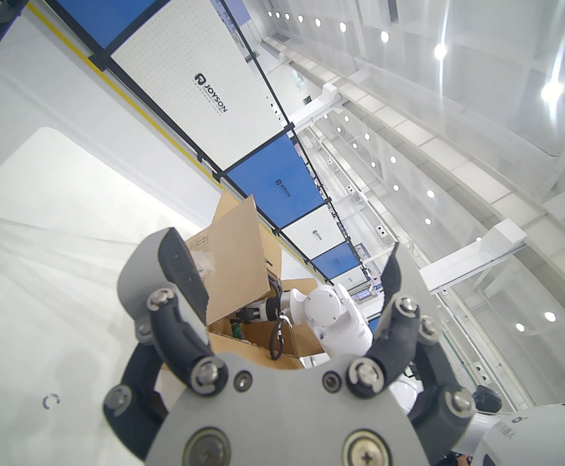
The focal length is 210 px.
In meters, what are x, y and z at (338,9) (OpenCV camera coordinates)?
(2.049, -9.059, 7.880)

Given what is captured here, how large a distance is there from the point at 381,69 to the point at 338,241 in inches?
342.08

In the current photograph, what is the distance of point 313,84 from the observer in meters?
10.170

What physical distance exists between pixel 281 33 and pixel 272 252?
13867mm

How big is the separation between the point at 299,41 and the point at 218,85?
11.912 m

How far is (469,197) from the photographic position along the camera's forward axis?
750.7cm

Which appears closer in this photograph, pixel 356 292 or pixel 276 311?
pixel 276 311

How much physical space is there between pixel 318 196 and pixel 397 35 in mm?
8208

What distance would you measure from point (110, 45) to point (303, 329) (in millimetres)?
2548

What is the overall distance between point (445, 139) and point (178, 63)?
9.691m

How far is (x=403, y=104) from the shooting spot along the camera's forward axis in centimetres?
858.5

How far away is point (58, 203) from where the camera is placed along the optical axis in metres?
0.346

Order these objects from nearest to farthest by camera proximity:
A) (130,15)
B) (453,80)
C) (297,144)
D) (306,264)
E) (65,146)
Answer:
(65,146) < (130,15) < (297,144) < (306,264) < (453,80)

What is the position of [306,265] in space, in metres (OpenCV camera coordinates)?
(0.447, 0.737, 4.783)

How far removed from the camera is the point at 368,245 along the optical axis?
9364mm

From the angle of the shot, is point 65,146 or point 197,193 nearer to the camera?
point 65,146

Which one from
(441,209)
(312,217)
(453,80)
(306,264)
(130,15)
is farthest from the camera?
(441,209)

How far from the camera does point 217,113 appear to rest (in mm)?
2184

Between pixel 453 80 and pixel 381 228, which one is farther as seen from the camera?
pixel 381 228

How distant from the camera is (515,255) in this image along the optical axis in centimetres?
636.2

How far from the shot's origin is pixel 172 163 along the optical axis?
1937 millimetres

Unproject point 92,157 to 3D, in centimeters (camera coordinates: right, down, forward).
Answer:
(-44.2, -17.1, 45.0)

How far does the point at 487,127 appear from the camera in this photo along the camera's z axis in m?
6.341
